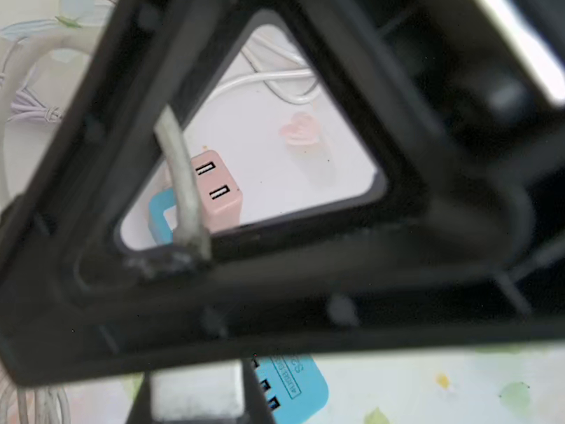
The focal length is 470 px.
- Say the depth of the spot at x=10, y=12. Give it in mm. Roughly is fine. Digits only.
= 419
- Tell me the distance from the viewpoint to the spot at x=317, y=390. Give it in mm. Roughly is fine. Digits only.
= 303
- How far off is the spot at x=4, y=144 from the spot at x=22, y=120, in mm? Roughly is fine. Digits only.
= 25
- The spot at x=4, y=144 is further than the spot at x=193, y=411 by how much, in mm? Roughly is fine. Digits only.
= 276
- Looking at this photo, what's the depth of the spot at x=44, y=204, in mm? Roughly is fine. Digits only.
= 59
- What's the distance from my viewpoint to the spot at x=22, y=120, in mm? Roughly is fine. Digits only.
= 372
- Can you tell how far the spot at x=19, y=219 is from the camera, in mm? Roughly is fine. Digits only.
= 59
